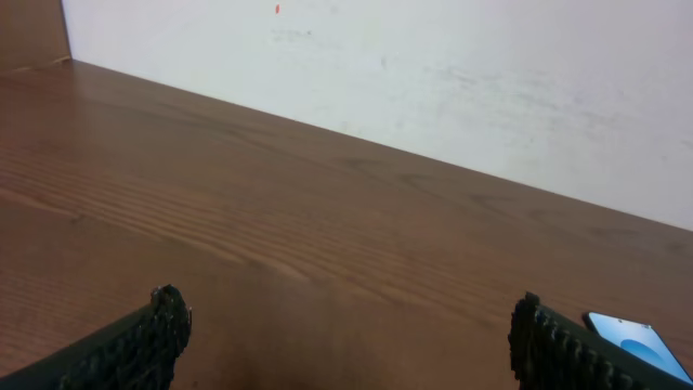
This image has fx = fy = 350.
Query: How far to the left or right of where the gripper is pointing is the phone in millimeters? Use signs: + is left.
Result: -285
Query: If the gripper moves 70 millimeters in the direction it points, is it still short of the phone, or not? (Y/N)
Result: Y
